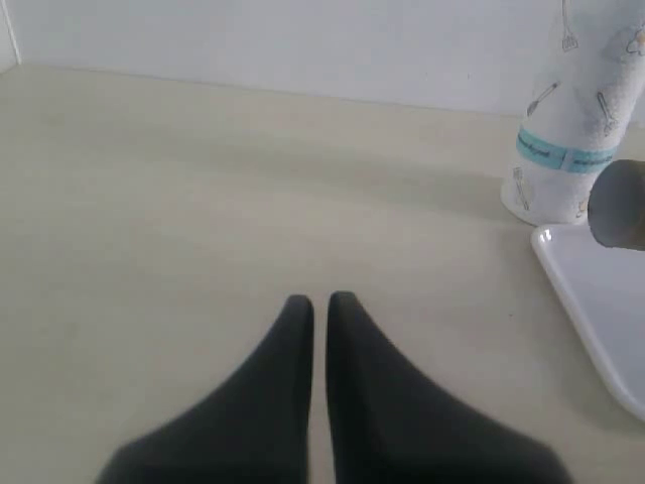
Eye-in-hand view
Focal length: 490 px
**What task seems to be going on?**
No clear task is visible; the gripper is over a bare stretch of the table.

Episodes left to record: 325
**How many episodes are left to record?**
325 episodes

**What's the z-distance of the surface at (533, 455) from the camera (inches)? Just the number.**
2.1

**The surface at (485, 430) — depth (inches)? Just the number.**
2.4

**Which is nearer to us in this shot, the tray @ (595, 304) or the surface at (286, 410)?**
surface at (286, 410)

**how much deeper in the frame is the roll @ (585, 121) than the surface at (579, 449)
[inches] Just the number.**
4.9

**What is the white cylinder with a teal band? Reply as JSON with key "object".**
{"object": "paper towel roll"}

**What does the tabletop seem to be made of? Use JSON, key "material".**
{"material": "wood or wood-look laminate"}

